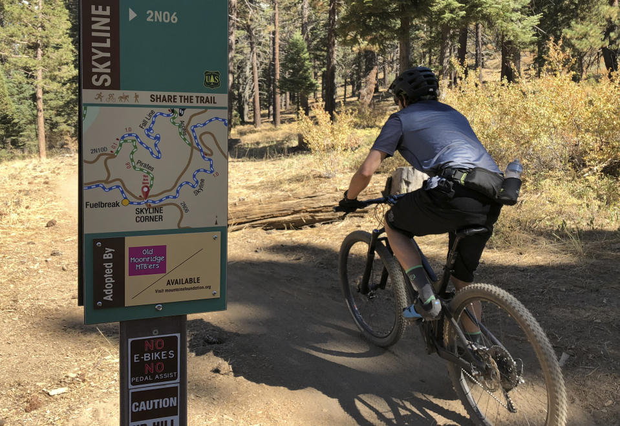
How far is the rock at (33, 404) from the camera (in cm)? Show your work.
Edges: (32, 394), (32, 410)
Physical size ≈ 10.8 cm
Size in pixels = 410 − 394 = 16 px
Focal length ≈ 510 px
Depth = focal length × physical size / size in pixels = 510 × 10.8 / 16 = 344.2 cm
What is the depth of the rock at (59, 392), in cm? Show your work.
Edges: (47, 394), (68, 388)
Physical size ≈ 15.1 cm
Size in pixels = √((68 − 47)² + (394 − 388)²) = 22 px
Depth = focal length × physical size / size in pixels = 510 × 15.1 / 22 = 350.0 cm
